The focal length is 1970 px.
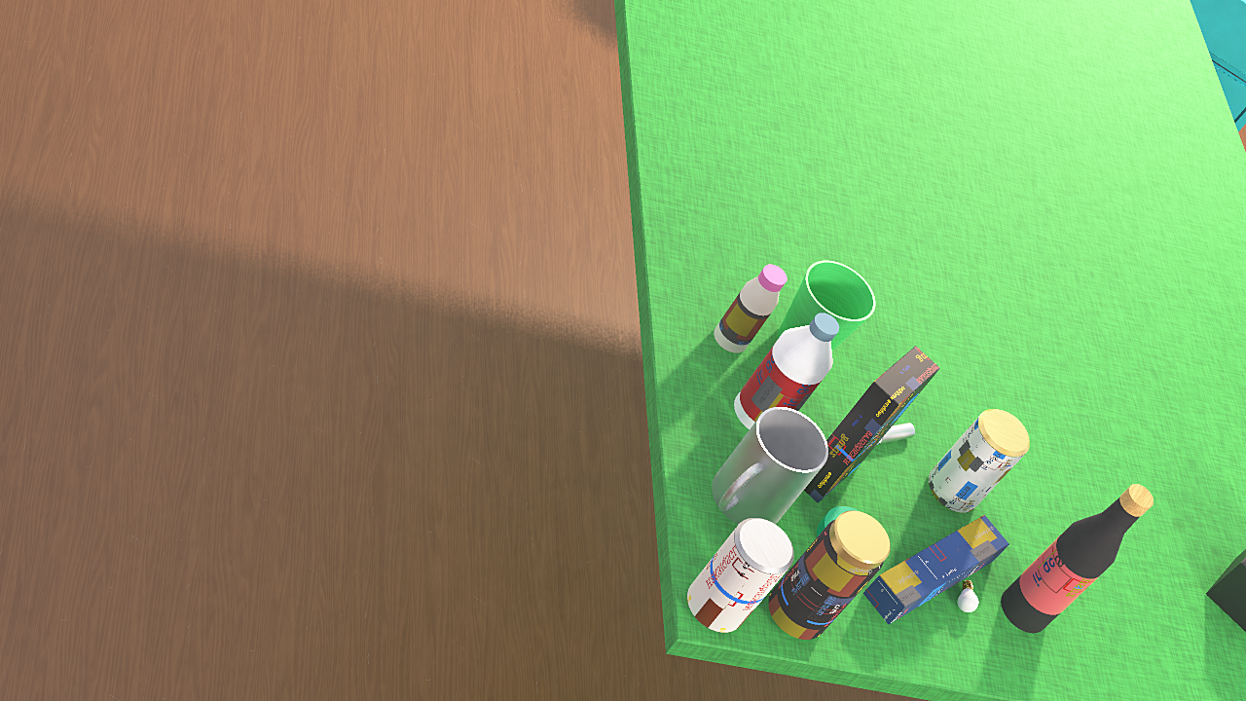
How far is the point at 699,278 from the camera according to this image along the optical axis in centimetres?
235.1

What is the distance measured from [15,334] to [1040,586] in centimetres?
150.6

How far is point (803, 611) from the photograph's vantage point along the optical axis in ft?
6.643

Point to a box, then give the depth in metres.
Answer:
[871,420], 2.099 metres

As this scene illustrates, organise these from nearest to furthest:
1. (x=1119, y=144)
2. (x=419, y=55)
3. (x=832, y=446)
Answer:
(x=832, y=446) < (x=1119, y=144) < (x=419, y=55)

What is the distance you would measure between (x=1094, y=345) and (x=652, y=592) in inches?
31.37

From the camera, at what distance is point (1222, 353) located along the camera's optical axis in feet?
8.792

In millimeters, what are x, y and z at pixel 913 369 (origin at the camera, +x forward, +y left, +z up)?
(2112, -311, -20)

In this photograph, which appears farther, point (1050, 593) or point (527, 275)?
point (527, 275)

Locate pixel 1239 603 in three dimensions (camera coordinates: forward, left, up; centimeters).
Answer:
(233.5, -73.0, -29.9)

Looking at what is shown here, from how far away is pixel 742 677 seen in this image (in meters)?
2.957

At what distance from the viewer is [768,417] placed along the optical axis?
210.9cm

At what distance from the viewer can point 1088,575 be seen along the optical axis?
212.0 cm

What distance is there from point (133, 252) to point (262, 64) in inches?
20.39

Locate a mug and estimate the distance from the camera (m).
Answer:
(764, 476), 2.072 m

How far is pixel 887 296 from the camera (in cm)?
247.1

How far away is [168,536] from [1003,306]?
46.03 inches

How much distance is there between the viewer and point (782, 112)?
8.603 feet

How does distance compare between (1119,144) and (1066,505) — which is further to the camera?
(1119,144)
